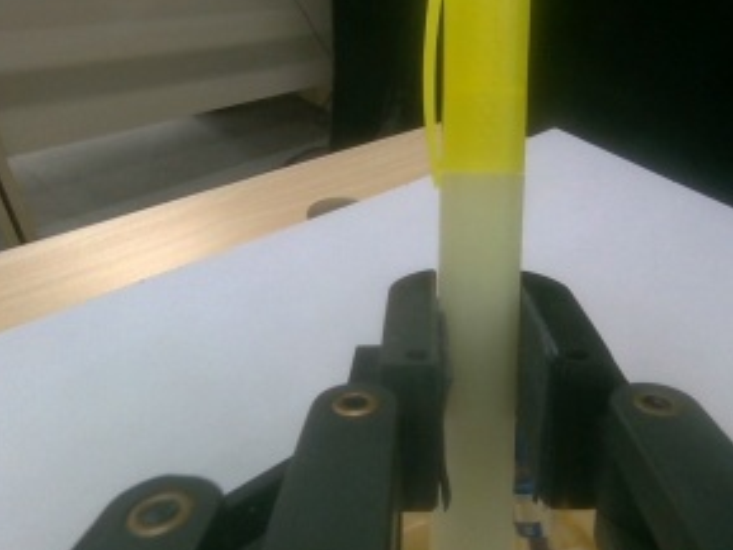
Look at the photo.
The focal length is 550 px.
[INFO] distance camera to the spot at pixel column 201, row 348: 27.7 cm
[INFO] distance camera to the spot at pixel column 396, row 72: 147.5 cm
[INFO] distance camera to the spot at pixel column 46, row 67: 125.1 cm
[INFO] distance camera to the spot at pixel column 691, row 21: 72.2 cm
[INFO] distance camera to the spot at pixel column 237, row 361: 27.2 cm
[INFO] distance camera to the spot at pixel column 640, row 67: 79.3 cm
